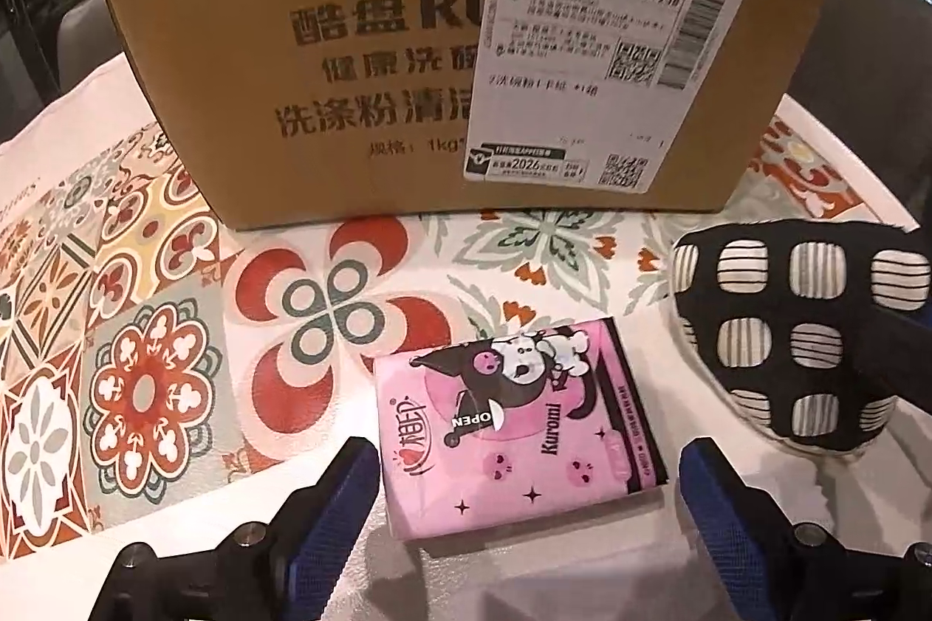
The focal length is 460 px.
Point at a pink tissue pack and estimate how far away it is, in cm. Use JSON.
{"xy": [524, 426], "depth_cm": 11.0}
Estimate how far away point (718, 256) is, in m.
0.131
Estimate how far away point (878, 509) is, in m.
0.126
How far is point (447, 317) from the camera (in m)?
0.157
